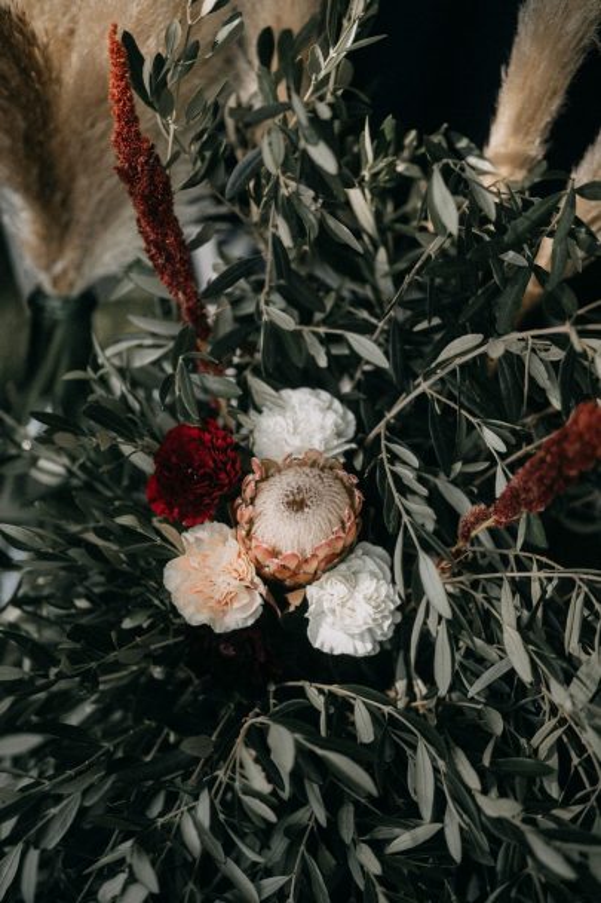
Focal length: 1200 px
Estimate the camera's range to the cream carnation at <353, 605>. 722 mm
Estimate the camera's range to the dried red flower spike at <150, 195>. 720 mm
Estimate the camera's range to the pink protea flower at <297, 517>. 733 mm
